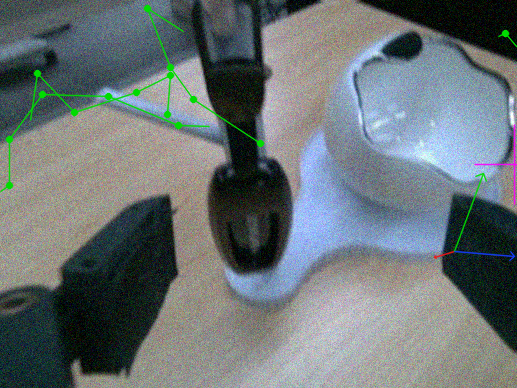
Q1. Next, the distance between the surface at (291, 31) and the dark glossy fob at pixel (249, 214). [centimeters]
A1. Best guess: 41.0 cm.

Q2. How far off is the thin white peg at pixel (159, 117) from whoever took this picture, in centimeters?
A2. I'd estimate 14.5 cm.

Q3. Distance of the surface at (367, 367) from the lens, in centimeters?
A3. The depth is 21.6 cm.

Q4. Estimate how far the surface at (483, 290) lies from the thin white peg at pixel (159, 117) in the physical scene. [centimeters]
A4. About 12.6 cm apart.

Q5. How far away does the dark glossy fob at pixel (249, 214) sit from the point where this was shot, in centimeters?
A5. Depth: 16.7 cm.

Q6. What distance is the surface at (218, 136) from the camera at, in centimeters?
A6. Approximately 15.4 cm.

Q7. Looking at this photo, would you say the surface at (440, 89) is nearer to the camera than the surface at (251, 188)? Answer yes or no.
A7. no

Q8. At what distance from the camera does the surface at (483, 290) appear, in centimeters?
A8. Somewhere near 8.0 cm.

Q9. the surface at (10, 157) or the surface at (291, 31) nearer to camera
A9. The surface at (10, 157) is closer to the camera.

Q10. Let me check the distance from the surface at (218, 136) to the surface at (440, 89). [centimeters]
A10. I'd say 21.4 cm.

